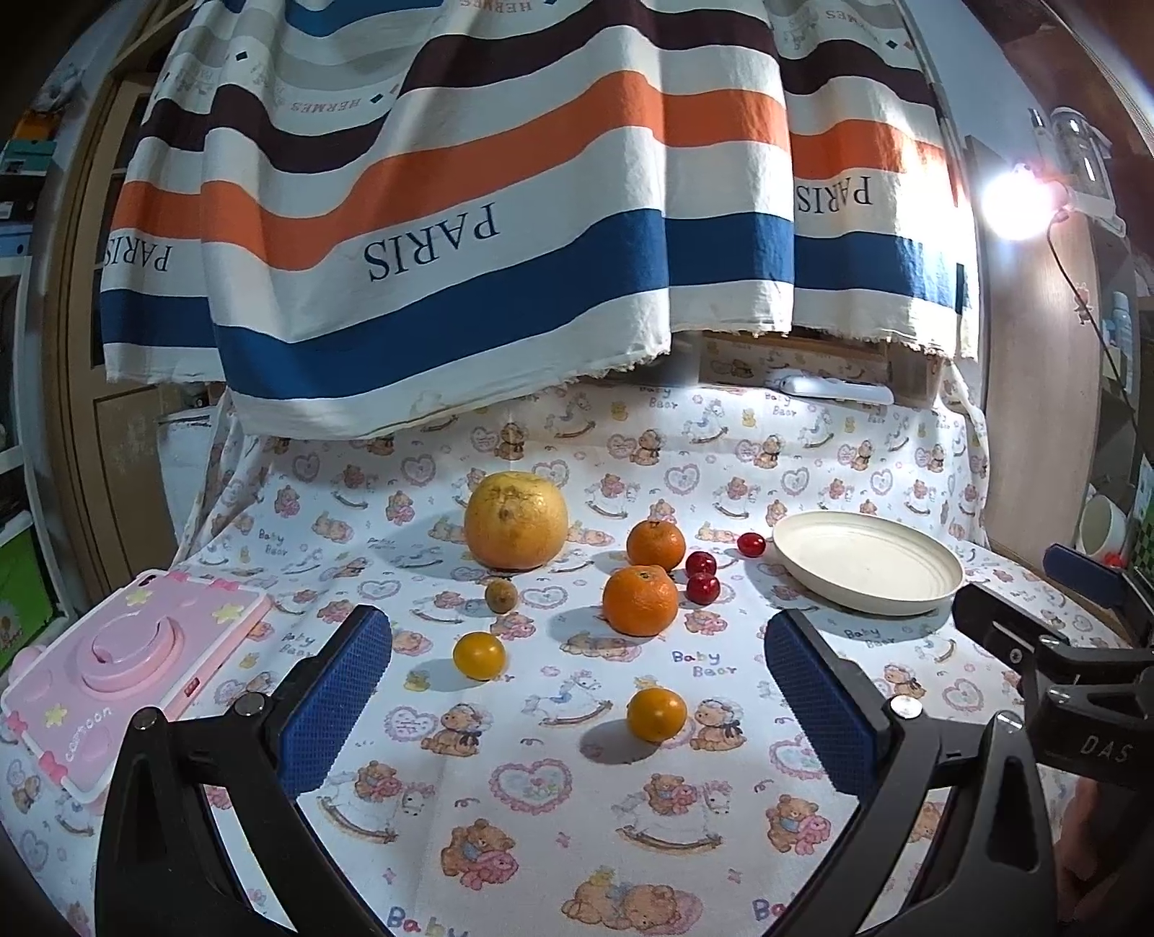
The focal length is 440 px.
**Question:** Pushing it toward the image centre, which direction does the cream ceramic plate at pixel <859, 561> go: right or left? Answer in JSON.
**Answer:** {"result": "left"}

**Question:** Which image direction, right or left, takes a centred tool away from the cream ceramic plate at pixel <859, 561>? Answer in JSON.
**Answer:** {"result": "left"}

